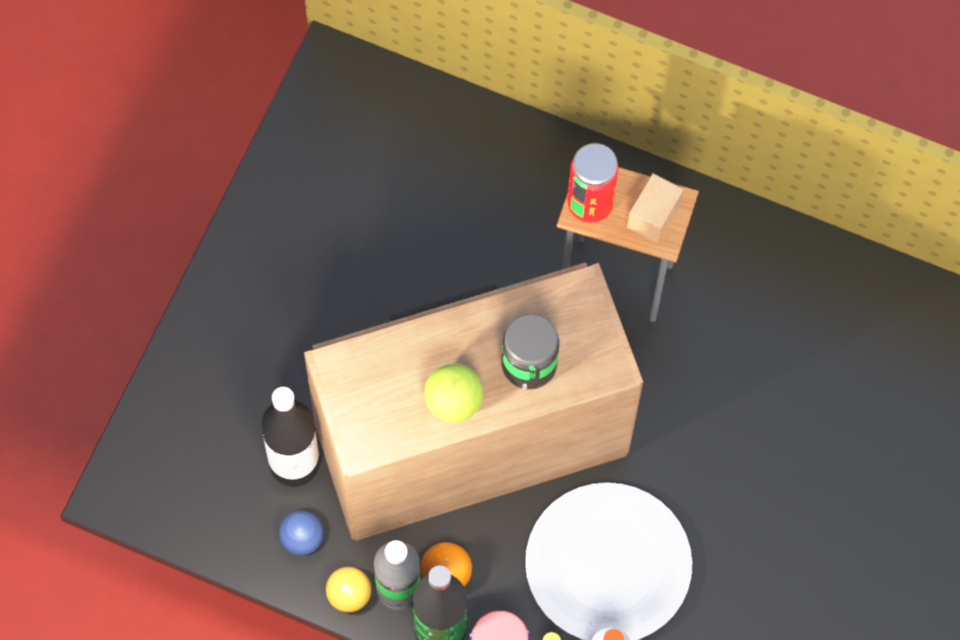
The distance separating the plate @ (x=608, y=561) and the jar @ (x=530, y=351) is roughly 0.48 metres.
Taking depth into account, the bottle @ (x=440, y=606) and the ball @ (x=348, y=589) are 0.22 metres apart.
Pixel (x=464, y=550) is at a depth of 3.94 metres.
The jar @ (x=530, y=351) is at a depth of 3.65 metres.
